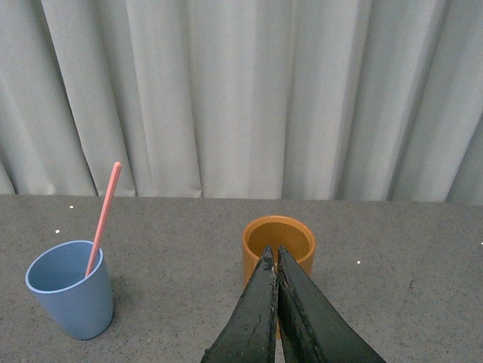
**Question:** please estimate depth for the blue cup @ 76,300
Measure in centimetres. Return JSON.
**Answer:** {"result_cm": 31.9}

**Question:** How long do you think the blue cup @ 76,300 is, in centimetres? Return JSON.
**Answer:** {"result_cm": 11.8}

